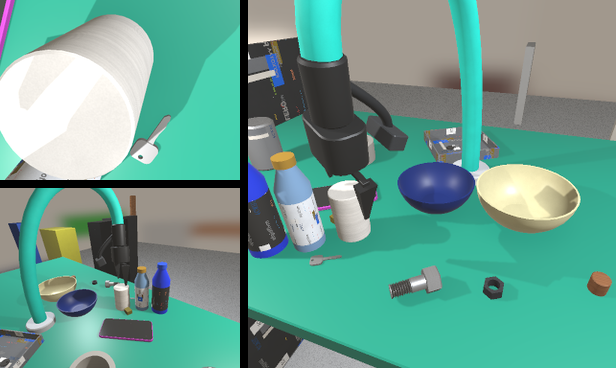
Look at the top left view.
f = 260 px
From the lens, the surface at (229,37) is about 15.7 cm away.
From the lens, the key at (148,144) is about 20.0 cm away.
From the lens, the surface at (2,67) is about 20.1 cm away.
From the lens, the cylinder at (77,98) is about 9.4 cm away.
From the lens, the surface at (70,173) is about 11.0 cm away.
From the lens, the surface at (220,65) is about 16.6 cm away.
